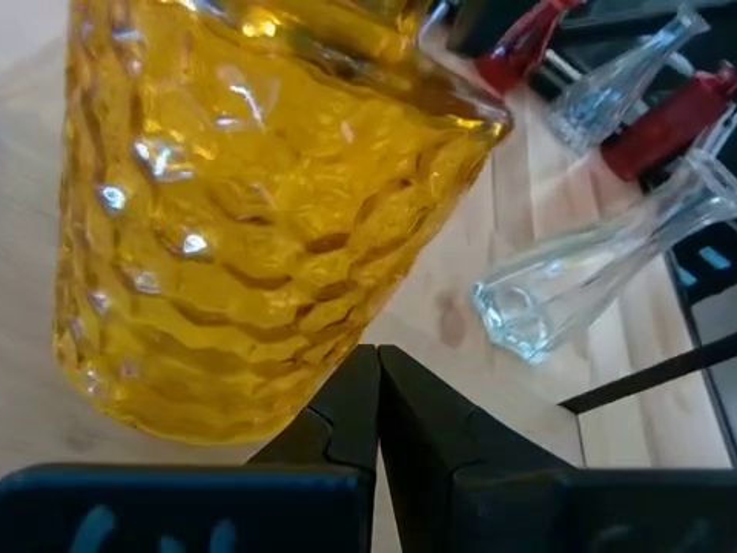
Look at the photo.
Q: Could you figure out which of the point at (659, 383) and the point at (530, 135) is farther away? Answer in a sentence.
A: My answer is the point at (530, 135).
Q: the depth at the point at (43, 23)? Tell me briefly.
A: 22.5 centimetres, roughly.
Q: If you stretched a string from the point at (43, 23) straight to the point at (618, 188), how long would it be? Tell me briefly.
A: Close to 53.6 centimetres.
Q: Check which of the point at (618, 188) and the point at (151, 197) is farther from the camera. Answer in a sentence.
A: I'd go with the point at (618, 188).
Q: More than 120 centimetres between the camera and the point at (662, 123)? Write 1 for yes and 0 for no.
A: 0
Q: Please tell me the depth of the point at (186, 495) as seen from the camera. Answer in a sentence.
A: I'd say 3.4 centimetres.
